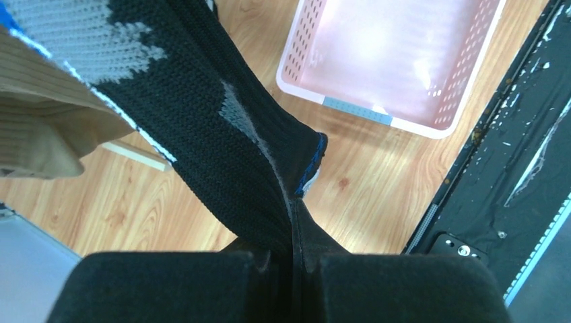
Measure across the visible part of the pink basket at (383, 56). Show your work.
Actual span ≈ 20.9 cm
Opposite edges: (294, 16), (477, 72)
Span in pixels = √((477 - 294)² + (72 - 16)²) = 191 px
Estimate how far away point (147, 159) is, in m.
0.466
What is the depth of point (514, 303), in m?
0.374
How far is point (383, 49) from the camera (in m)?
0.395
